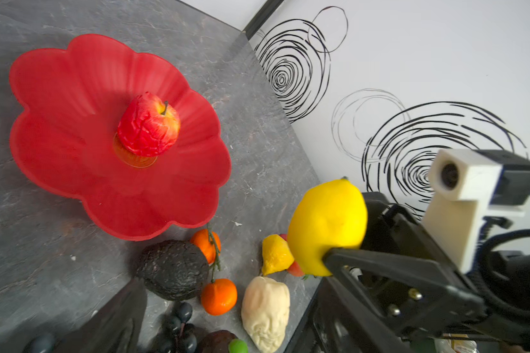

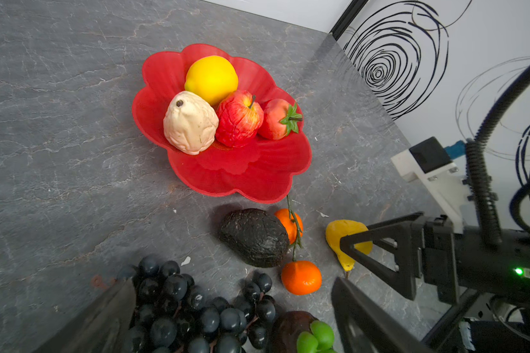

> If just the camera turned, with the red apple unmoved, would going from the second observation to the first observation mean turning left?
no
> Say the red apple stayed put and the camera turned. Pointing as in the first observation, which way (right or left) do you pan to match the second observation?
left
